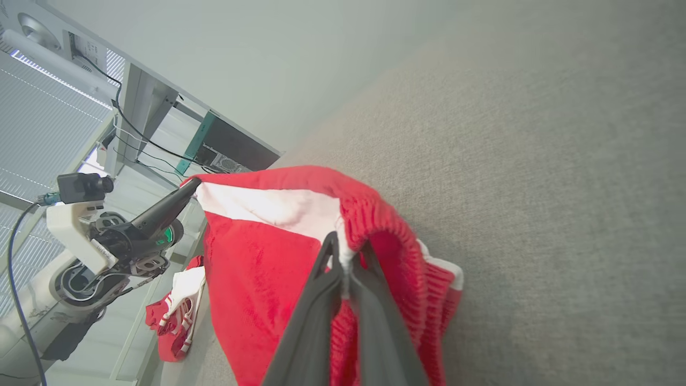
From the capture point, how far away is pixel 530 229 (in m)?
0.12

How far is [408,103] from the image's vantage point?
0.847 feet

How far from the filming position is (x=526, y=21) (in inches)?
7.82

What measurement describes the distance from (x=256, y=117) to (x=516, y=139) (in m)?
0.79

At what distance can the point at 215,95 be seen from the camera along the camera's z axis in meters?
0.78

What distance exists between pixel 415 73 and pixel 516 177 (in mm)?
188

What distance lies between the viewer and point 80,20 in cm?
62.3

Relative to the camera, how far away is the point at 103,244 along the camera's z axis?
26.3cm

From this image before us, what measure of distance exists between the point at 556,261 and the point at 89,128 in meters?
2.12

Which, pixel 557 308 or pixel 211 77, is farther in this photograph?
pixel 211 77

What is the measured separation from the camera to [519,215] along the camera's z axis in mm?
130

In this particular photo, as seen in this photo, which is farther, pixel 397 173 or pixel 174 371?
pixel 174 371

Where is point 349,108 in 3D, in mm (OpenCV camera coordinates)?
(11, -119, 381)

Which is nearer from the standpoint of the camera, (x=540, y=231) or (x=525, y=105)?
(x=540, y=231)

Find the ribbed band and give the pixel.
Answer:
[386,225]

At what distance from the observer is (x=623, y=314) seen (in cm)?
8.8

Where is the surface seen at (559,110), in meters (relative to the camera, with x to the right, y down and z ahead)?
(0.119, -0.044, 0.141)

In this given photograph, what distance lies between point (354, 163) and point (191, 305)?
0.39m
